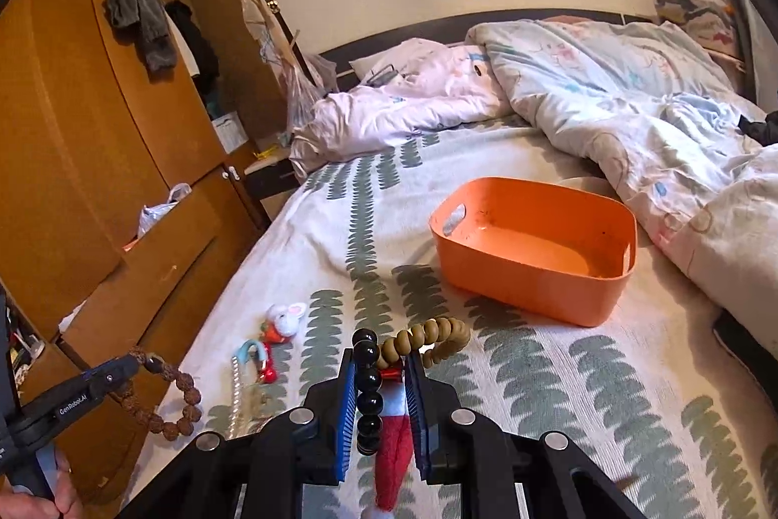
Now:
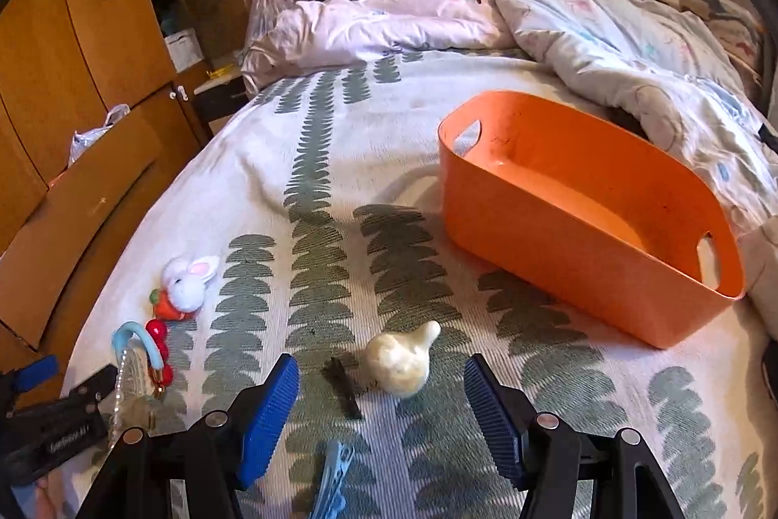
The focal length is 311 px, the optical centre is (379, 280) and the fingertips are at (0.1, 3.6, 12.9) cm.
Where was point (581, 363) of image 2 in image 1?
[526, 344]
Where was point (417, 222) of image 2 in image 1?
[429, 273]
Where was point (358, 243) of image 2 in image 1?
[395, 290]
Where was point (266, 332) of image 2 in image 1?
[341, 345]
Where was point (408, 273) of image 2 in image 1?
[424, 304]
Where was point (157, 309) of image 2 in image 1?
[266, 334]
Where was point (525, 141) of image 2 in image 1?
[500, 211]
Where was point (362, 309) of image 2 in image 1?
[399, 327]
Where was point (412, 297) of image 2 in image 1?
[426, 317]
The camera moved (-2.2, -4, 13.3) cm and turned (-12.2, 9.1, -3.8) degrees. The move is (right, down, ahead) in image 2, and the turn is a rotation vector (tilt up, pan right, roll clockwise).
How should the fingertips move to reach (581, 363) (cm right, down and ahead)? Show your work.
Match in image 1: (526, 344)
Lens distortion: too large to triangulate
Estimated depth ≈ 12.5 cm
Right of the camera ≈ 9.9 cm
Down from the camera ≈ 4.0 cm
Offset = (right, down, depth) − fingertips = (9.9, 4.0, 12.5) − (0.1, 3.6, 12.9) = (9.8, 0.4, -0.4) cm
Between the fingers? no
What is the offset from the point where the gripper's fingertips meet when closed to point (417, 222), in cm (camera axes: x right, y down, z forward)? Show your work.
Match in image 1: (429, 273)
Lens distortion: small
Corrected for the turn = (429, 273) rotated by (12.2, -9.1, 3.8) degrees = (382, 208)
Shift in x = 382 − 417 = -35 px
Pixels from centre = 382 − 379 = 3 px
Depth = (focal length × move right − pixels from centre × move ahead) / shift = (311 × (-2.2) − 3 × 13.3) / (-35) = (-684.2 − 39.9) / (-35) = -724.1 / (-35) = 20.7 cm
Right of the camera = (x − centre x) × depth / focal length = (417 − 379) × 20.7 / 311 = 2.5 cm
Down from the camera = (y − centre y) × depth / focal length = (222 − 280) × 20.7 / 311 = -3.9 cm
Offset = (right, down, depth) − fingertips = (2.5, -3.9, 20.7) − (0.1, 3.6, 12.9) = (2.4, -7.5, 7.8) cm
Between the fingers? no
